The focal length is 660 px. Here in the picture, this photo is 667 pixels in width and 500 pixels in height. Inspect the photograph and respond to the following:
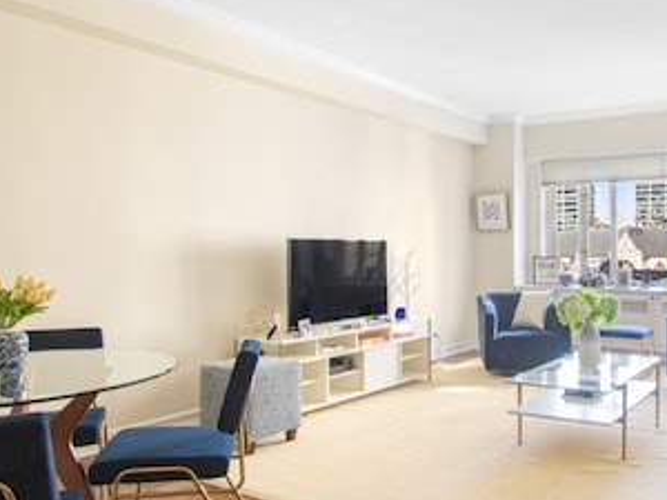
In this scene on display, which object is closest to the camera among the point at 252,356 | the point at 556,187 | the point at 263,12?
the point at 252,356

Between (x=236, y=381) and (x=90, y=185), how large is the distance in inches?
82.3

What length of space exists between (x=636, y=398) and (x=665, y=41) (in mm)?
2703

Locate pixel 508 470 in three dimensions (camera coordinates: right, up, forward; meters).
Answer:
(0.94, -1.19, 3.47)

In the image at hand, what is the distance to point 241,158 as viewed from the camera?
507cm

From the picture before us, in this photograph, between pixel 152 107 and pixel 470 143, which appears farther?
pixel 470 143

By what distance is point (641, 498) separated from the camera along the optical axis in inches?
115

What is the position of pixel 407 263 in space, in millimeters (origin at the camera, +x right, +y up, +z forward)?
(766, -130, 6593)

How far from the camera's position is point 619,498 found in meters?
2.95

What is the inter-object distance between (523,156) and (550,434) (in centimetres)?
417

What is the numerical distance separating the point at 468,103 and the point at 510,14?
2.64m

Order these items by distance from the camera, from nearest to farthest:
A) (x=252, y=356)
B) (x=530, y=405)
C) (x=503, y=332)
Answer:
1. (x=252, y=356)
2. (x=530, y=405)
3. (x=503, y=332)

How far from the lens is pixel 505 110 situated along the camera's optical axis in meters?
7.16

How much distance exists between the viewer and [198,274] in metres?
4.78

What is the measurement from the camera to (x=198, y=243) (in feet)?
15.7

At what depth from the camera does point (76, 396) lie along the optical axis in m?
2.30

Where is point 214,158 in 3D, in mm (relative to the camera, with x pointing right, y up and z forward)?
(-776, 636, 4892)

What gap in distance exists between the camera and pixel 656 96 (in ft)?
20.3

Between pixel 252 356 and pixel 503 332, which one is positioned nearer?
pixel 252 356

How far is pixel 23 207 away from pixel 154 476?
6.66 feet

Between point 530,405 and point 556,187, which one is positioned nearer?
point 530,405

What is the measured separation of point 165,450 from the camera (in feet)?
8.49

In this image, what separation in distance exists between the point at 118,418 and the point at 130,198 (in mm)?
1324
